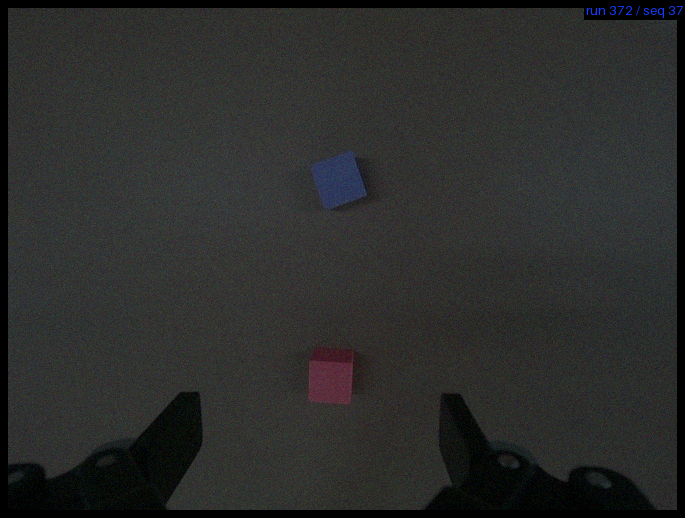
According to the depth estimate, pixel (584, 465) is 63.0 cm from the camera.
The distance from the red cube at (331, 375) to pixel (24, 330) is 50.8 cm.
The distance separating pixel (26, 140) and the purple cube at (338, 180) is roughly 49.0 cm.
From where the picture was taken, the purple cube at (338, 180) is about 54.0 cm away.
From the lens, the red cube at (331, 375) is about 57.5 cm away.
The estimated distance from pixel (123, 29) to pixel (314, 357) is 55.4 cm.
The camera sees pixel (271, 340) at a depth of 63.2 cm.
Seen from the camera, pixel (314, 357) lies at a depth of 58.7 cm.
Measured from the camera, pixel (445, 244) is 60.1 cm away.
